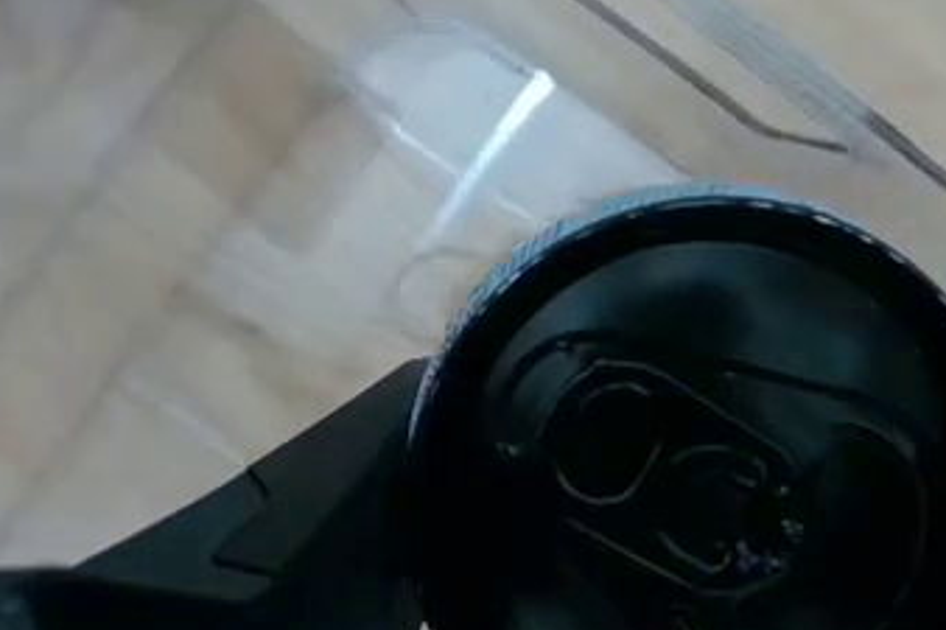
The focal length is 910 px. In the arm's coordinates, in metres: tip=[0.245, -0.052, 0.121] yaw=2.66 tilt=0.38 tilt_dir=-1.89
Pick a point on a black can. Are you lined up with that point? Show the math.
Black can: pixel (706, 460)
Going straight down, the gripper lands at: (692, 388)
Offset right in the picture ≈ 0.000 m
Offset up in the picture ≈ -0.001 m
Picture right, in the arm's axes = (cos(yaw), sin(yaw)) = (cos(2.66), sin(2.66)) = (-0.886, 0.463)
Picture up, in the arm's axes = (-sin(yaw), cos(yaw)) = (-0.463, -0.886)
Move = offset right · picture right + offset up · picture up = 0.000 · (-0.886, 0.463) + (-0.001) · (-0.463, -0.886) = (0.000, 0.001) m
Target = tip + move = (0.245, -0.052) + (0.000, 0.001) = (0.245, -0.051) m
Distance to move = √(0.000² + 0.001²) = 0.001 m
Lined up (within 0.02 m)? 0.001 < 0.02, so yes
